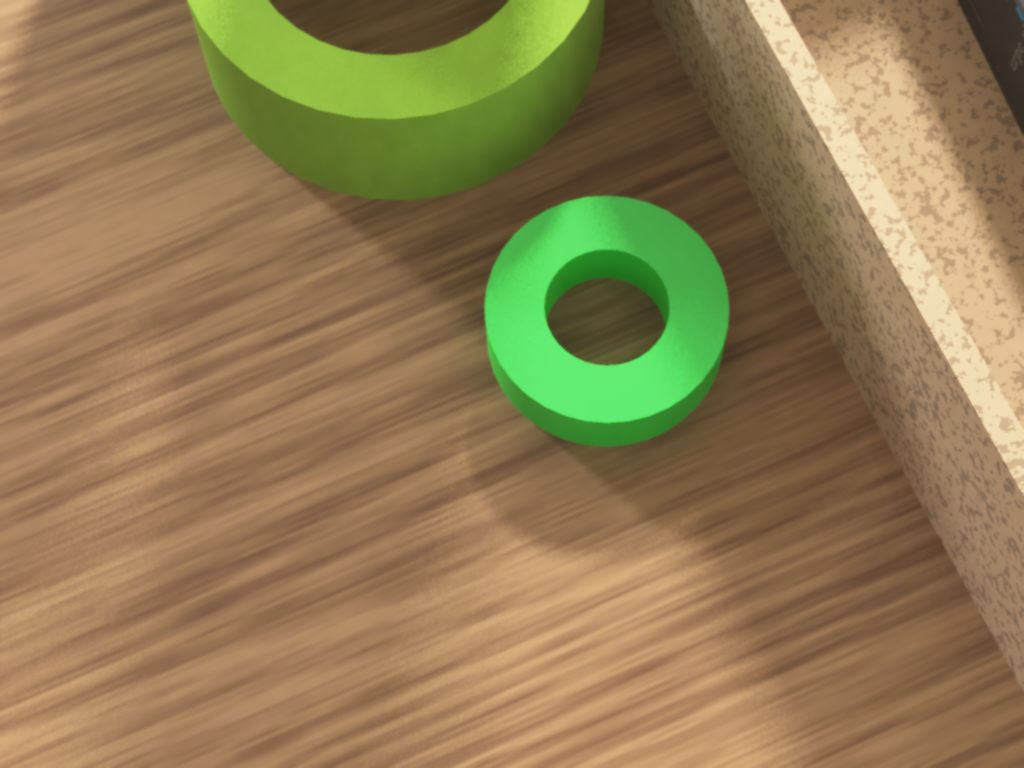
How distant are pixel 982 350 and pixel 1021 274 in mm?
24

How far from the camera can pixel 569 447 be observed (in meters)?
0.575

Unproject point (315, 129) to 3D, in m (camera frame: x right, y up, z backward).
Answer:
(-0.050, 0.065, -0.568)

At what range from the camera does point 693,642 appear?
55.7 centimetres

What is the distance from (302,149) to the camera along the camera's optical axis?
0.584 meters

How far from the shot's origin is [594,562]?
1.852 ft

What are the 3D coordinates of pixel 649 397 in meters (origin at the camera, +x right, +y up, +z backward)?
(0.034, -0.003, -0.559)

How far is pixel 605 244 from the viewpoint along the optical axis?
57.4 centimetres

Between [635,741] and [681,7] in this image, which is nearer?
[635,741]

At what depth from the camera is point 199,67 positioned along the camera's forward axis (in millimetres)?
615

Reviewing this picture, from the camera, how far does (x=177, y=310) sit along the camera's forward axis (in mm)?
590

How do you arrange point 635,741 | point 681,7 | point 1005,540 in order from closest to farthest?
1. point 1005,540
2. point 635,741
3. point 681,7

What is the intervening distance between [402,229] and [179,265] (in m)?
0.060

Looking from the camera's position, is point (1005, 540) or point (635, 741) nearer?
point (1005, 540)

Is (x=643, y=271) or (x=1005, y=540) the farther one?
(x=643, y=271)

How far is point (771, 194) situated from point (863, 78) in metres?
0.051

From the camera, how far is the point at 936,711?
1.804ft

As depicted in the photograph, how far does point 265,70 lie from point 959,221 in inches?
7.35

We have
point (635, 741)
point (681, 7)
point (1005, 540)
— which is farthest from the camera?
point (681, 7)

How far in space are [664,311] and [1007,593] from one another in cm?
11.6

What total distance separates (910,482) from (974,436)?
6.5cm

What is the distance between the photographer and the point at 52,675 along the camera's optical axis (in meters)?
0.557

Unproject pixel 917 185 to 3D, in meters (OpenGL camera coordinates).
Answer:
(0.108, 0.053, -0.595)
